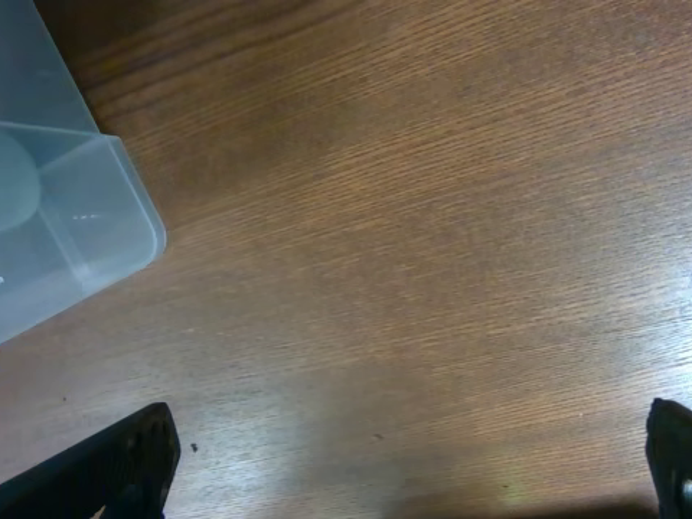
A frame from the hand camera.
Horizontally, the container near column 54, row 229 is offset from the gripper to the left.
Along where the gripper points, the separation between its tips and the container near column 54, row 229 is 19.9 cm.
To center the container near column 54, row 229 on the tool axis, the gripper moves 21.9 cm to the left and 3.4 cm down.
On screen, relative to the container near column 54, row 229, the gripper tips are lower.
